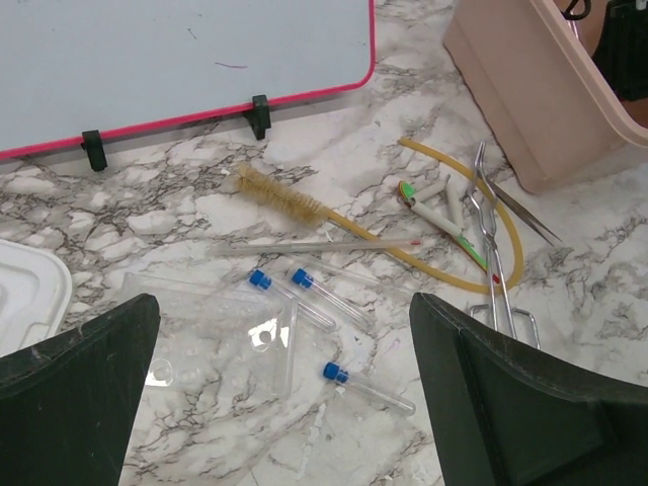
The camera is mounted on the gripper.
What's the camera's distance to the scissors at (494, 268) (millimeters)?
459 mm
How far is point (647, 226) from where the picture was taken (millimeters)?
560 mm
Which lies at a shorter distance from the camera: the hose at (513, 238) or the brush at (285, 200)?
the brush
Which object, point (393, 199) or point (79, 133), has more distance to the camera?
point (393, 199)
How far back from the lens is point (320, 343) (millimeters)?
375 mm
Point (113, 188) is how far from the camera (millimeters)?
372 mm
